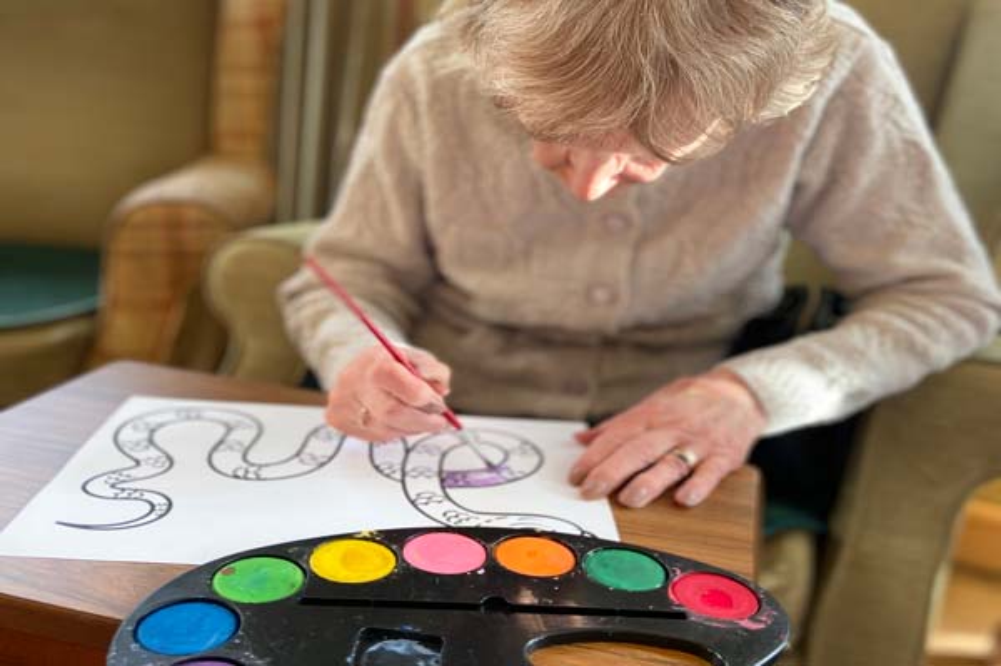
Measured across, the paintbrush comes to 0.005 metres.
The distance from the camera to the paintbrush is 0.844 metres.
